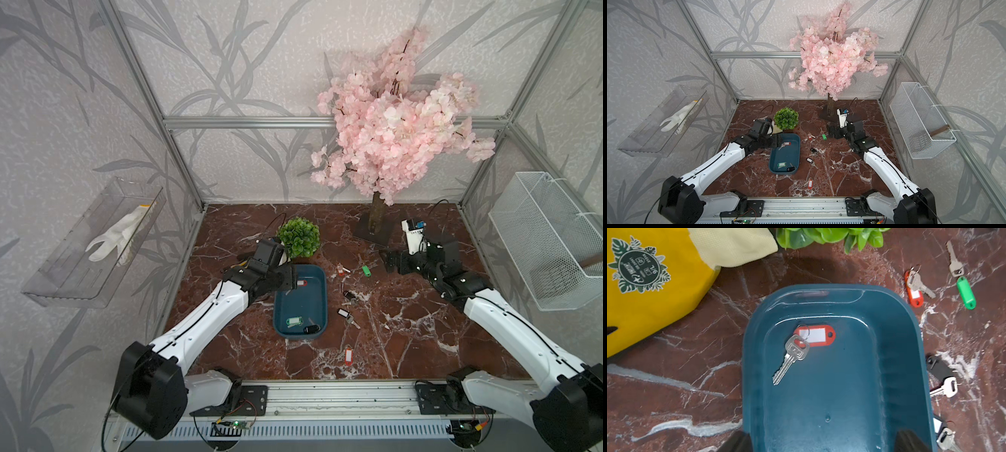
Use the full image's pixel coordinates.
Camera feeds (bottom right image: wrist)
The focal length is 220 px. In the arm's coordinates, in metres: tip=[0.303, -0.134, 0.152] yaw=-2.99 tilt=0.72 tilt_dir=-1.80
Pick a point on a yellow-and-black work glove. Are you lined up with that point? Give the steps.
Yellow-and-black work glove: pixel (614, 277)
Spot straight below the gripper: (781, 396)
Offset right in the picture ≈ -0.141 m
Offset up in the picture ≈ 0.097 m
Picture right, in the arm's axes = (cos(yaw), sin(yaw)) = (cos(-2.99), sin(-2.99)) = (-0.989, -0.151)
Picture up, in the arm's axes = (-sin(yaw), cos(yaw)) = (0.151, -0.989)
Move = offset right × picture right + offset up × picture up = -0.141 × (-0.989, -0.151) + 0.097 × (0.151, -0.989) = (0.154, -0.075) m
Target = tip + move = (0.303, -0.134) + (0.154, -0.075) = (0.457, -0.209) m
Distance to move = √(0.154² + (-0.075)²) = 0.171 m
Lined up (within 0.02 m)? 0.171 ≥ 0.02, so no
